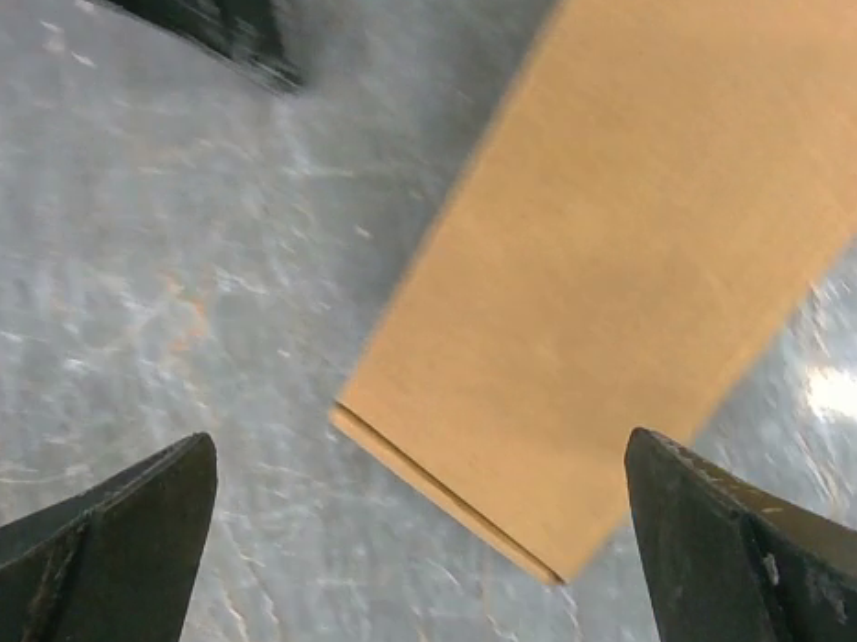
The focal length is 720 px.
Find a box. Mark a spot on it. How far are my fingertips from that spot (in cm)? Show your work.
Where the fingertips would meet: pixel (419, 443), depth ≈ 14.9 cm
Box: pixel (736, 76), depth ≈ 16.9 cm
Forward = object depth - fingertip depth = 16.9 - 14.9 = 2.0 cm
Right of the fingertips ≈ 7.5 cm
Down from the fingertips ≈ -8.4 cm
Straight-line distance = √(forward² + right² + down²) = √(2.0² + 7.5² + (-8.4)²) = 11.4 cm
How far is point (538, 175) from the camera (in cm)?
19.4
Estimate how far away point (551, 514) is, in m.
0.214
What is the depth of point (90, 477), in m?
0.359
